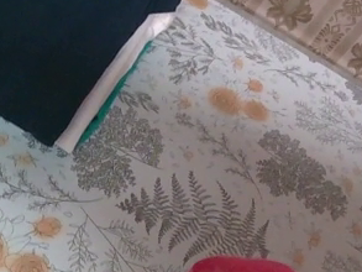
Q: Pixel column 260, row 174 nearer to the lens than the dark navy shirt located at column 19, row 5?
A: Nope
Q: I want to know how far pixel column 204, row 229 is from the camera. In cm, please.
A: Roughly 47 cm
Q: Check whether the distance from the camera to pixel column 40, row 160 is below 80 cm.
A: Yep
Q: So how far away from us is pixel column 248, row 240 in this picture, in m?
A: Roughly 0.48 m
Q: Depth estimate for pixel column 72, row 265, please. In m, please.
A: Roughly 0.41 m
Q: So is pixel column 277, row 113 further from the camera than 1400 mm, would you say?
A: Nope
